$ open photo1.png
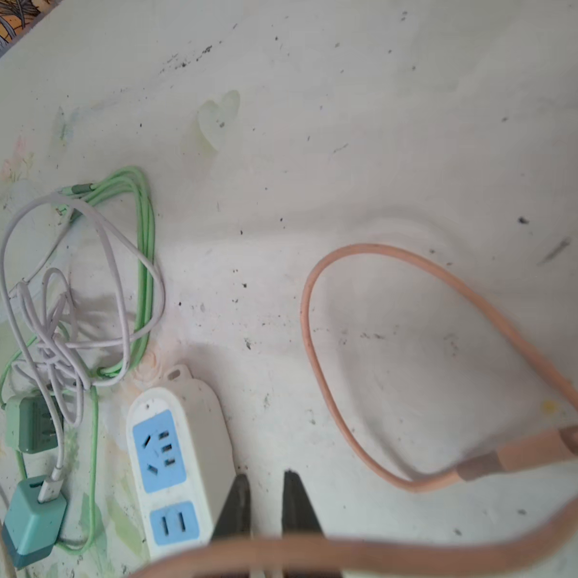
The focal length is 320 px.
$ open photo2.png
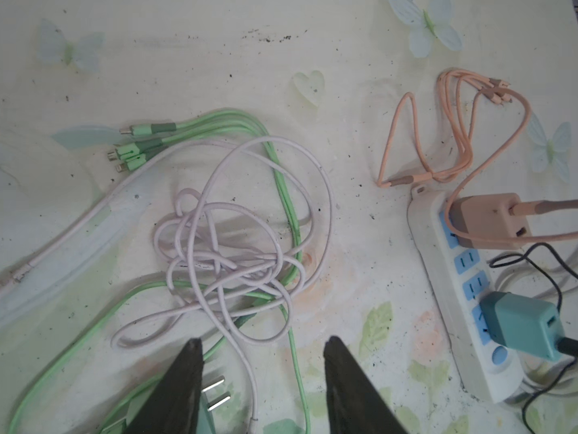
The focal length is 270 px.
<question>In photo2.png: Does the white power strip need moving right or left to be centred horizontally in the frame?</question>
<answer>left</answer>
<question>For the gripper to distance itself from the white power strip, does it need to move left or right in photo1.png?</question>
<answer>right</answer>
